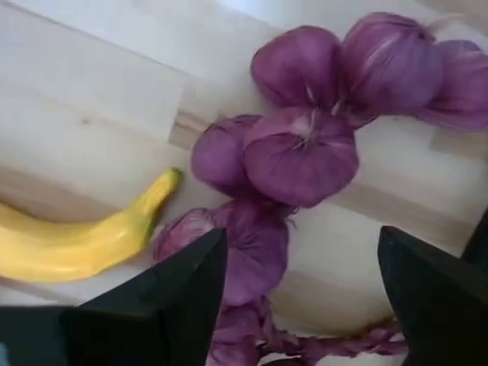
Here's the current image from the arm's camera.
**Looking from the bottom of the picture upward, is the banana at 37,239 seen earlier than the purple garlic at 300,153?**
yes

**With x increasing rightward in the image, would sorting the list [the purple garlic at 300,153, the banana at 37,239] by descending x leave it unchanged?**
yes

**As a shutter curtain closes across the frame starting from the right, which is hidden last, the banana at 37,239 or the purple garlic at 300,153?**
the banana

